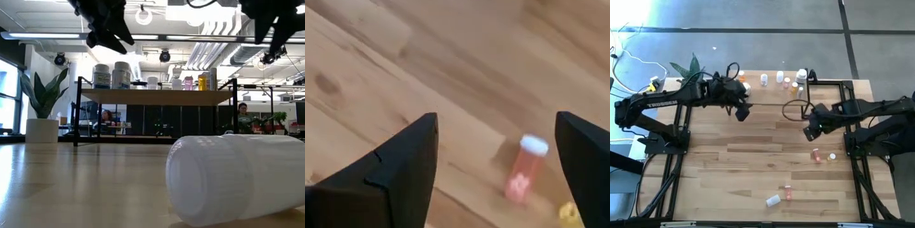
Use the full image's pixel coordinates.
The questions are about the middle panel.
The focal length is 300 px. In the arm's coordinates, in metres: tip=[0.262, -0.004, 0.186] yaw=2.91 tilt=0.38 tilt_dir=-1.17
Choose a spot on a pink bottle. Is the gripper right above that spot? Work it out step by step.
Pink bottle: at (523, 169)
Where the gripper would land: (528, 79)
Gap right in the image ≈ -0.004 m
Gap up in the image ≈ -0.095 m
Image right, in the arm's axes = (cos(yaw), sin(yaw)) = (cos(2.91), sin(2.91)) = (-0.973, 0.230)
Image up, in the arm's axes = (-sin(yaw), cos(yaw)) = (-0.230, -0.973)
Move = gap right × image right + gap up × image up = -0.004 × (-0.973, 0.230) + (-0.095) × (-0.230, -0.973) = (0.026, 0.092) m
Goal = tip + move = (0.262, -0.004) + (0.026, 0.092) = (0.288, 0.088) m
Length of the move = √(0.026² + 0.092²) = 0.096 m
Lined up (within 0.02 m)? 0.096 ≥ 0.02, so no
